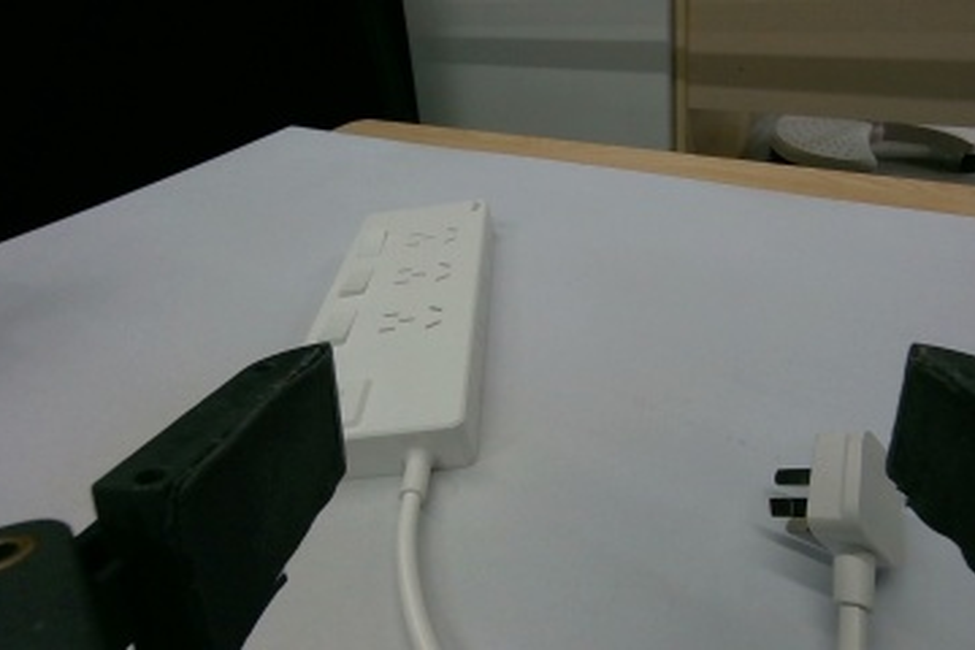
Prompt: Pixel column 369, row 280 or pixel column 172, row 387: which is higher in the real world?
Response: pixel column 369, row 280

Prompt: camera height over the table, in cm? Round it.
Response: 19 centimetres

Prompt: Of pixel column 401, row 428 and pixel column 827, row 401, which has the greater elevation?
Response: pixel column 401, row 428

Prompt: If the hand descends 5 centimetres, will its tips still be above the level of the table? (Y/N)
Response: Y

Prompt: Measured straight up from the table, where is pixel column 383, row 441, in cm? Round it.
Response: 2 centimetres

